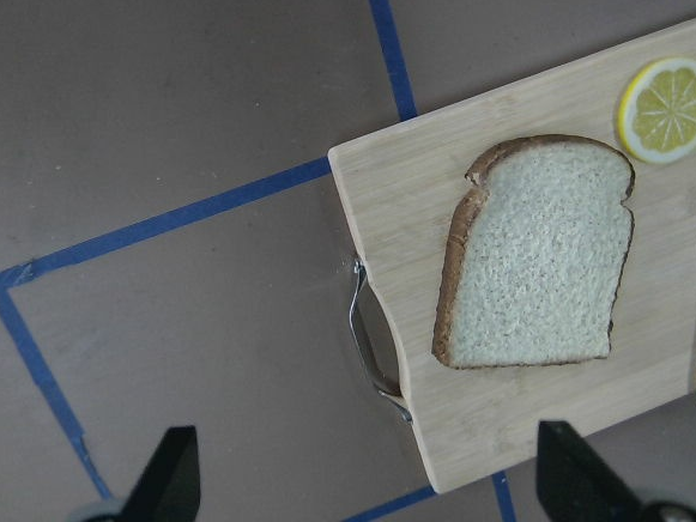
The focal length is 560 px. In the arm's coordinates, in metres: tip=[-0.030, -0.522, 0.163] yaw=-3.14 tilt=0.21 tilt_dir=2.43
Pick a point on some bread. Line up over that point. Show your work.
Bread: at (539, 237)
Going straight down, the gripper lands at: (298, 269)
Offset right in the picture ≈ 0.131 m
Offset up in the picture ≈ 0.017 m
Picture right, in the arm's axes = (cos(yaw), sin(yaw)) = (cos(-3.14), sin(-3.14)) = (-1.000, -0.002)
Picture up, in the arm's axes = (-sin(yaw), cos(yaw)) = (0.002, -1.000)
Move = offset right · picture right + offset up · picture up = 0.131 · (-1.000, -0.002) + 0.017 · (0.002, -1.000) = (-0.131, -0.017) m
Goal = tip + move = (-0.030, -0.522) + (-0.131, -0.017) = (-0.161, -0.539) m
Length of the move = √((-0.131)² + (-0.017)²) = 0.132 m
Already lined up (within 0.02 m)? 0.132 ≥ 0.02, so no
